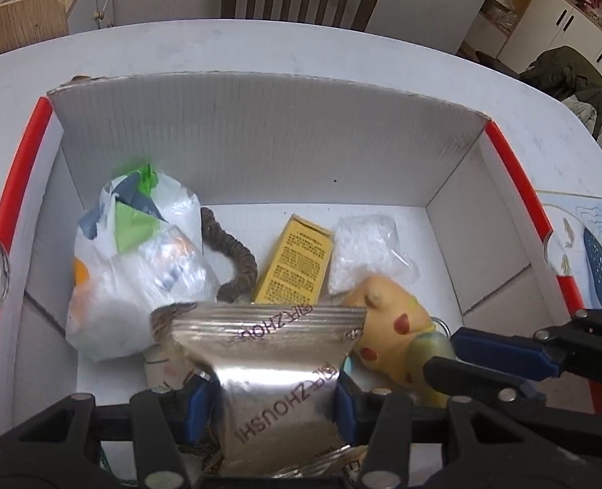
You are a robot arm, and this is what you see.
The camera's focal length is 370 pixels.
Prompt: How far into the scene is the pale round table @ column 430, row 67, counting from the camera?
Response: About 473 millimeters

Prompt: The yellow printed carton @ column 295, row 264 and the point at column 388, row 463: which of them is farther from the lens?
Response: The yellow printed carton @ column 295, row 264

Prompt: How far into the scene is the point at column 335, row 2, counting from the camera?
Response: About 913 millimeters

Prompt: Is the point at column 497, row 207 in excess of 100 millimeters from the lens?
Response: Yes

